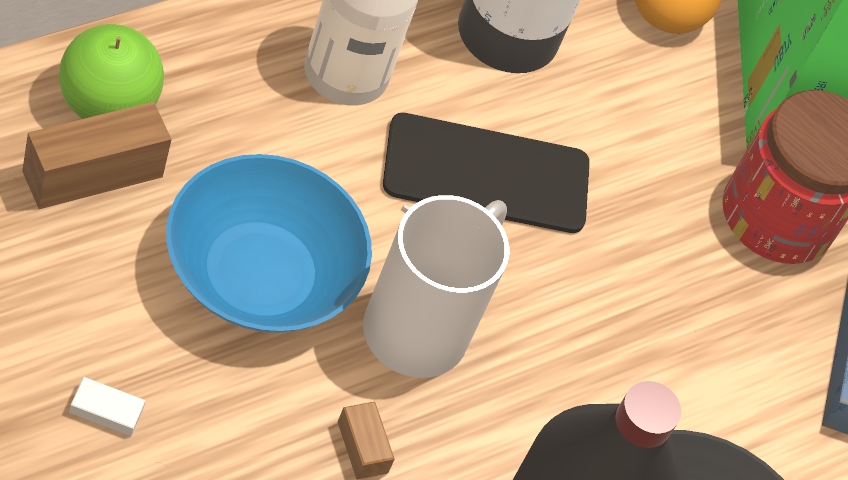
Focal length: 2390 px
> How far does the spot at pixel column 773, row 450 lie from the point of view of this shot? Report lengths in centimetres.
159 cm
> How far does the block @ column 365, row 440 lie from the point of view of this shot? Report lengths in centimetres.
150 cm
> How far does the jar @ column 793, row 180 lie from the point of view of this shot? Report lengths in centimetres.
160 cm
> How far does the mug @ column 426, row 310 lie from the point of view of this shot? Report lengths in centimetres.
149 cm
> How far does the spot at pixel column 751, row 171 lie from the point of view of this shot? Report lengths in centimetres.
163 cm
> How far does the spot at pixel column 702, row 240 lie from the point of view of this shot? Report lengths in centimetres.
167 cm
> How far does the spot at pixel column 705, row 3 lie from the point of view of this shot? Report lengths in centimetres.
172 cm
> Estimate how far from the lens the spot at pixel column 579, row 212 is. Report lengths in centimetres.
164 cm
